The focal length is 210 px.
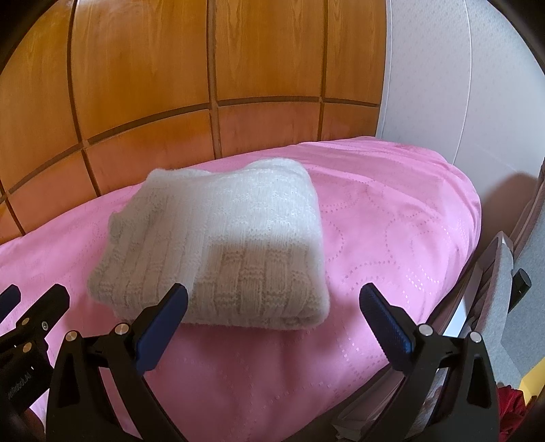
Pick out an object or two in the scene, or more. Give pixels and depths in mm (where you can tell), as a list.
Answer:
- garment [218,245]: 162 mm
- white wall [443,85]

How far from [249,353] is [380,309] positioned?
12.1cm

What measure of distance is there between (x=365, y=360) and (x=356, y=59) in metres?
0.87

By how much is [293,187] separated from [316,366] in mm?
170

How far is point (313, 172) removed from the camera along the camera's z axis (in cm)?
42.1

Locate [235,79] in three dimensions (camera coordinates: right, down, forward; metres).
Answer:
(-0.103, -0.397, 0.454)

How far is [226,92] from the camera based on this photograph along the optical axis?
0.47 m

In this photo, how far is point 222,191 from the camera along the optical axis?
20.5 cm

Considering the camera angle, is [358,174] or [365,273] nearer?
[365,273]

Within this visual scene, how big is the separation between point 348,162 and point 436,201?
0.23m

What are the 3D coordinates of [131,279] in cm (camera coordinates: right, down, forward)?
(-11.4, 4.2, 13.6)

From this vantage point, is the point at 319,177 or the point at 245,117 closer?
the point at 319,177

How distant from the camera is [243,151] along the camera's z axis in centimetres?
60.4

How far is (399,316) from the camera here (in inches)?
2.92

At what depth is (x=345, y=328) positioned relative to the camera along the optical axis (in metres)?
0.17

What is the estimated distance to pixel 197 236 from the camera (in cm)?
16.7

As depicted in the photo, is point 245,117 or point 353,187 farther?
point 245,117

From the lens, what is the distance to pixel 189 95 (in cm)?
42.5
